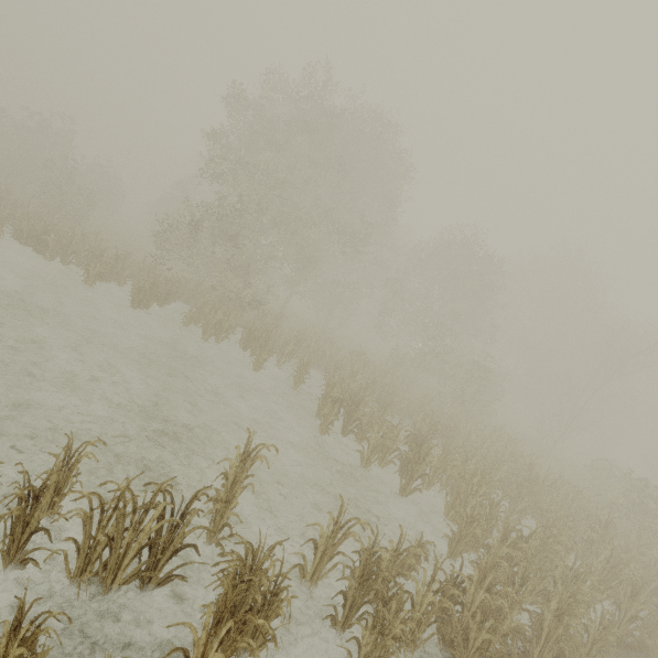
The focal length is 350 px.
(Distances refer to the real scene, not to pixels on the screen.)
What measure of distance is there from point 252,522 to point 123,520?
11.0ft

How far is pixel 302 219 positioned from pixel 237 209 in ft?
12.4

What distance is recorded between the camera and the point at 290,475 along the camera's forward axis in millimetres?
9505

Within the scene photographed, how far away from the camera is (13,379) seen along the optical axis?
27.0ft

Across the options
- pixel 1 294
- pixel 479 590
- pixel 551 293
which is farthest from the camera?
pixel 551 293

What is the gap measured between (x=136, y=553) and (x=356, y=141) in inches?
833

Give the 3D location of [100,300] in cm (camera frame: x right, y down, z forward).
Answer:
(-997, -127, 1533)

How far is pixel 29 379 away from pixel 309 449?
7574mm

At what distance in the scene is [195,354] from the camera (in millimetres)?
14280

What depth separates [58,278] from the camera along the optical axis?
15.7 metres

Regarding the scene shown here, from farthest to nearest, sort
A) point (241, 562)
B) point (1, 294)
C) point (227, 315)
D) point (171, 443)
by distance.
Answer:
point (227, 315) > point (1, 294) > point (171, 443) > point (241, 562)

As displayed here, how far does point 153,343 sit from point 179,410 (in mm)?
4606

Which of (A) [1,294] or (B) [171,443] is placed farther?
(A) [1,294]

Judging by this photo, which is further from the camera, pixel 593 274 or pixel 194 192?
pixel 194 192

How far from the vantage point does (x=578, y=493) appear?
1381 centimetres

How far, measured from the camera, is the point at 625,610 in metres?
8.57

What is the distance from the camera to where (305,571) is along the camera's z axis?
244 inches

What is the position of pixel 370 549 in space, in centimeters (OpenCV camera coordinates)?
(76, 399, 652)

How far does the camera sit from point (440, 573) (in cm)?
843

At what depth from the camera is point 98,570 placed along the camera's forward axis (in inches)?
188

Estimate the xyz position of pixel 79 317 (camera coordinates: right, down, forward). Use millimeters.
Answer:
(-9047, -415, 12753)

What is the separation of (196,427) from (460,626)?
726 cm
